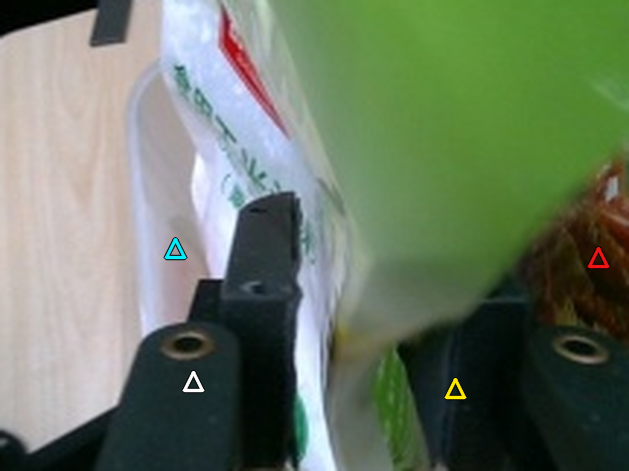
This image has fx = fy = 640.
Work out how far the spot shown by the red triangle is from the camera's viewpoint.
around 14.8 cm
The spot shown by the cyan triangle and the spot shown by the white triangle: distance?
around 14.4 cm
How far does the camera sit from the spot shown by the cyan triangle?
around 20.4 cm
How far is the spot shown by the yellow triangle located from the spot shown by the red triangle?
around 8.4 cm
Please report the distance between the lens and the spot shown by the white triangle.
around 6.4 cm
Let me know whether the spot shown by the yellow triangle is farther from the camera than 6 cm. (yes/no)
yes
